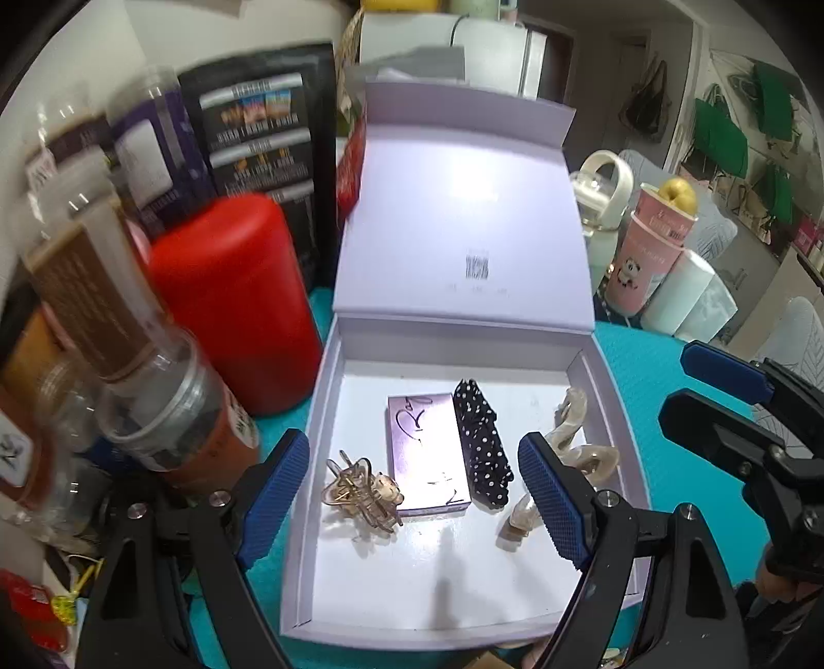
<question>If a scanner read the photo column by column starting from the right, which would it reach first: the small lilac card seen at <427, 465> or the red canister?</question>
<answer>The small lilac card.</answer>
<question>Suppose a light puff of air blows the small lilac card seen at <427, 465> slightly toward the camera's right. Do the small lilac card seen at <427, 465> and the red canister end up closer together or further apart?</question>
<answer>Further apart.</answer>
